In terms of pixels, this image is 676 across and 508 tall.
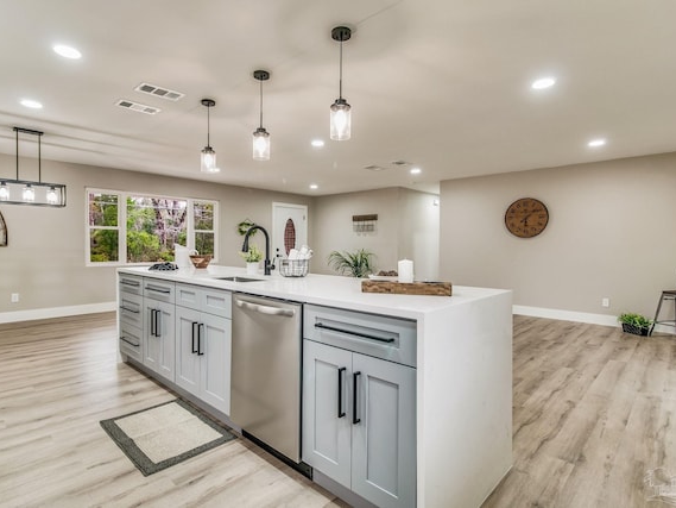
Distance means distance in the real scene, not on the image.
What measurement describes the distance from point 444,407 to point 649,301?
551 centimetres

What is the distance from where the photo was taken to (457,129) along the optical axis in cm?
402

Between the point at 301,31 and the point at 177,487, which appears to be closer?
the point at 177,487

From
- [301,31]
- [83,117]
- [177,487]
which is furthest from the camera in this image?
[83,117]

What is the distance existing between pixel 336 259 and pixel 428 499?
26.0 feet

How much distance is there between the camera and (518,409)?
8.73 ft

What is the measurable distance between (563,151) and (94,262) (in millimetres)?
7339

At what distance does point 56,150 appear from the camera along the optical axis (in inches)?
195

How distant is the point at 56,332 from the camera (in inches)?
184

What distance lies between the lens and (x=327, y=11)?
199 centimetres

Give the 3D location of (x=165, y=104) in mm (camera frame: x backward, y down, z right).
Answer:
(-3312, -1373, -1582)

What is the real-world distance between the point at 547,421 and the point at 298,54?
9.76ft

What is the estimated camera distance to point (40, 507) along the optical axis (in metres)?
1.60

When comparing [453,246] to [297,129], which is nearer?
[297,129]

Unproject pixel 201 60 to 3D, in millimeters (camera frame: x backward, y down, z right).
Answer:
(-2511, -1344, -950)

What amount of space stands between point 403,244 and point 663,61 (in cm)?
583

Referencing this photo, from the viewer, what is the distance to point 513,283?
21.0 feet

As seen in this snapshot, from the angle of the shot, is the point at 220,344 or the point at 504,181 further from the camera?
the point at 504,181

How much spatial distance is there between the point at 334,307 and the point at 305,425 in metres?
0.64

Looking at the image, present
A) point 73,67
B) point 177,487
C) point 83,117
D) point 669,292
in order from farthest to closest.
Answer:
1. point 669,292
2. point 83,117
3. point 73,67
4. point 177,487

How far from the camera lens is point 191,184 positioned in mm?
7235

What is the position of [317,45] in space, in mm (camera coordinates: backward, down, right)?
(-2324, -1326, -130)

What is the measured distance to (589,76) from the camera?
2766 millimetres
